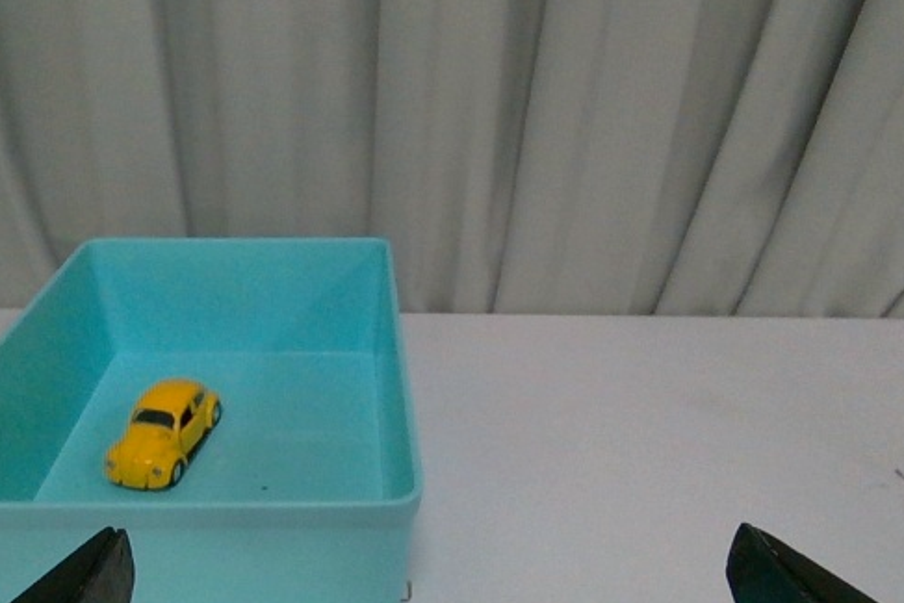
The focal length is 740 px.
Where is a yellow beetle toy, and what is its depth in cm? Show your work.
Position in the image: (164, 433)
Edges: (129, 489), (193, 383)
Size in pixels = √((193 - 129)² + (489 - 383)²) = 124 px
True size ≈ 8.3 cm
Depth = focal length × true size / size in pixels = 740 × 8.3 / 124 = 49.5 cm
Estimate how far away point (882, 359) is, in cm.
66.6
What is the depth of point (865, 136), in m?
0.576
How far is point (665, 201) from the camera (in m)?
0.627
